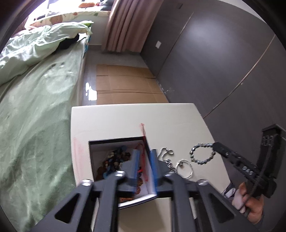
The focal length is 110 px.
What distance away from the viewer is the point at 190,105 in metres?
0.403

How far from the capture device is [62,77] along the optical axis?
0.279 metres

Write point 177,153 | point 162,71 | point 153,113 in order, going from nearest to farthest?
point 177,153, point 153,113, point 162,71

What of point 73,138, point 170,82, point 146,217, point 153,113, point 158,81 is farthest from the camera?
point 158,81

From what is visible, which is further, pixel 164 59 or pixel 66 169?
pixel 164 59

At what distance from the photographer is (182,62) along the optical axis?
82.1 cm

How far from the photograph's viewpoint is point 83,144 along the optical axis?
203mm

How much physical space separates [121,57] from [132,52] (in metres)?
0.287

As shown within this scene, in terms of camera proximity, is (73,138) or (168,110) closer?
(73,138)

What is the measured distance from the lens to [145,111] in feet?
1.013

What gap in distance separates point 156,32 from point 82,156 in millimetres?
1532

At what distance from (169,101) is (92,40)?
4.369 feet

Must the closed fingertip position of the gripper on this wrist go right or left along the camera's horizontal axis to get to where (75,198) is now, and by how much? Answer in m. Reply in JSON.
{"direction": "left", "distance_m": 0.045}

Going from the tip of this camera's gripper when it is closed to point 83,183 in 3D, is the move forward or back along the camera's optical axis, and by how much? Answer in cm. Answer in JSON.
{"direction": "back", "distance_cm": 6.6}

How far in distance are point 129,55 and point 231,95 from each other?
143.8 cm

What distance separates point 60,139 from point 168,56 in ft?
3.774

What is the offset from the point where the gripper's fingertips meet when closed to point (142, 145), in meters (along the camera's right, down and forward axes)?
(-0.002, 0.005, 0.074)

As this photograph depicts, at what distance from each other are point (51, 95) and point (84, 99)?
59.7 centimetres

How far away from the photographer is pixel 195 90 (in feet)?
2.499

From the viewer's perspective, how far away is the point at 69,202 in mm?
43

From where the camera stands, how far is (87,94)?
0.805 metres

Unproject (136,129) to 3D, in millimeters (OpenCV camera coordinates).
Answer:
(-19, 14, 268)

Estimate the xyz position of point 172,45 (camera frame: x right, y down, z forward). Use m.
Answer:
(0.288, -0.798, 0.876)

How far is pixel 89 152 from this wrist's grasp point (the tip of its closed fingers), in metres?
0.085

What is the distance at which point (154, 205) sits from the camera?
0.598ft

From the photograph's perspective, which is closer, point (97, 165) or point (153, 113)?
point (97, 165)

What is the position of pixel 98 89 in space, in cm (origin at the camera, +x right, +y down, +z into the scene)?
(-39.3, -30.5, 87.3)
